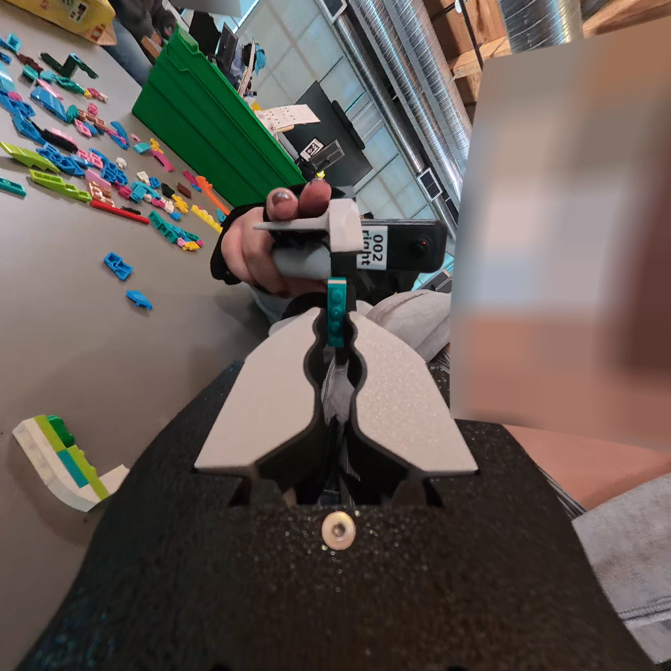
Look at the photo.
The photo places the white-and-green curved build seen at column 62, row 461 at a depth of 0.104 m.
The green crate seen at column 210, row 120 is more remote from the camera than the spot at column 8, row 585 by 0.339 m.
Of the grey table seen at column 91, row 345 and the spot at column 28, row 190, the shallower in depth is the grey table seen at column 91, row 345.
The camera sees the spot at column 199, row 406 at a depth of 0.078 m.
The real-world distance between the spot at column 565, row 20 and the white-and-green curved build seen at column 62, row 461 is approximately 3.202 m.
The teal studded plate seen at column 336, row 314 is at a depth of 0.128 m.
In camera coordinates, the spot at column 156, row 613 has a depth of 0.041 m.
